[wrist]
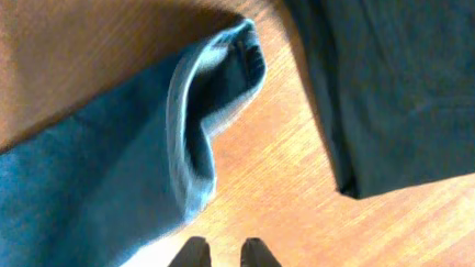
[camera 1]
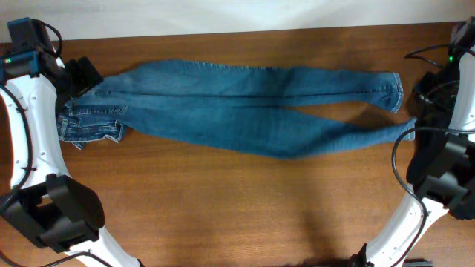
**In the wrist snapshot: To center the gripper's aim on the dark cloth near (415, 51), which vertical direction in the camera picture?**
up

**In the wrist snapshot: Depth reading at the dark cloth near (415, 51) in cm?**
19 cm

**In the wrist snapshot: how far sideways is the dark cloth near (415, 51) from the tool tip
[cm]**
10 cm to the right

